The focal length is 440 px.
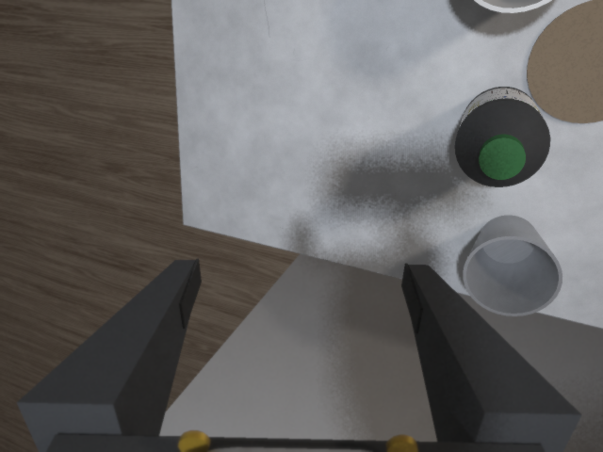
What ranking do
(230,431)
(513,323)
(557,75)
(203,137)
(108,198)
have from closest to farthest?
(557,75), (203,137), (230,431), (513,323), (108,198)

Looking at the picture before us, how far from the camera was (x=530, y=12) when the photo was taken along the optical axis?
389 millimetres

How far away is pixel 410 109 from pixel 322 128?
0.322ft

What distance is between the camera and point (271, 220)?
1.874ft

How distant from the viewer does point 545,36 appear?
38.9cm

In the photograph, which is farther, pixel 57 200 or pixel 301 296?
pixel 57 200

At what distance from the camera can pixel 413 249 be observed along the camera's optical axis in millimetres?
515

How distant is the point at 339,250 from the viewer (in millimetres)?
551

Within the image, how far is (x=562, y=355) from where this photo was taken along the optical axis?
908 millimetres

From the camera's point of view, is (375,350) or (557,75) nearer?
(557,75)

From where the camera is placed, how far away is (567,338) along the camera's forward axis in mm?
960

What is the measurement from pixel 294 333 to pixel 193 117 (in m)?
0.521

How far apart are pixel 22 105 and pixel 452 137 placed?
163.0 cm

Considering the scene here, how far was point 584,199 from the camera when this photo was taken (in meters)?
0.430

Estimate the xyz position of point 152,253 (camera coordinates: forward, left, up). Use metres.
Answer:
(1.613, 0.542, -0.101)

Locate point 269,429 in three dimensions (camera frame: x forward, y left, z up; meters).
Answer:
(0.700, 0.050, -0.321)

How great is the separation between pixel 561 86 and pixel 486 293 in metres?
0.201
